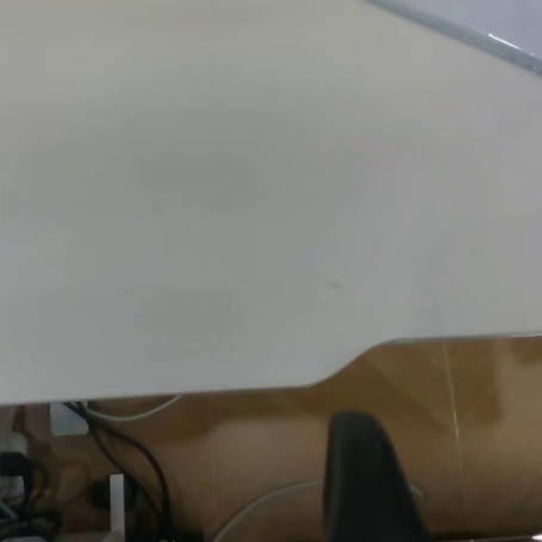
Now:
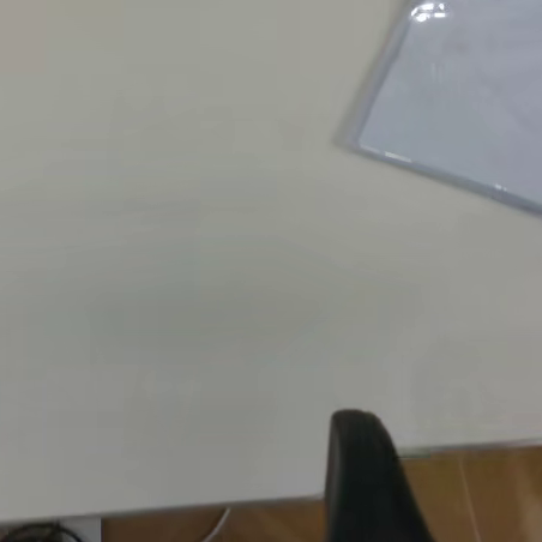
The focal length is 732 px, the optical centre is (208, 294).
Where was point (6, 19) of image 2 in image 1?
out of view
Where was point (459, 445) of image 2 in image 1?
[460, 339]
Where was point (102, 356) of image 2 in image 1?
[90, 239]
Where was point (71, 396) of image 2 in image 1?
[57, 281]
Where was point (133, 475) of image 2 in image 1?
[124, 364]
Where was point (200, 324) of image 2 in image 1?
[195, 206]
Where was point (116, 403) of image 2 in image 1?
[106, 290]
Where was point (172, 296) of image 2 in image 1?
[164, 174]
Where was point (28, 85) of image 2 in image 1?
out of view
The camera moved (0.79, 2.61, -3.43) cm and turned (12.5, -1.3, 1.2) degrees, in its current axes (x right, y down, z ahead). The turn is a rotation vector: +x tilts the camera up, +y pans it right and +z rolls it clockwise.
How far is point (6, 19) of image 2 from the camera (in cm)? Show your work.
Match in image 1: out of view, so can't triangulate
Depth by eye: about 61.3 cm
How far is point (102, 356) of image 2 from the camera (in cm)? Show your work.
Match in image 1: (90, 239)
Lens distortion: small
Without the rotation = (90, 239) rotated by (-12.5, 1.3, -1.2) degrees = (107, 402)
Disparity in y = 402 - 356 = 46 px
Pixels from centre = 402 - 294 = 108 px
Depth = (focal length * move down - pixels from centre * move ahead) / disparity = (732 * 2.61 - 108 * (-3.43)) / 46 = (1910.52 - (-370.44)) / 46 = 2280.96 / 46 = 49.6 cm
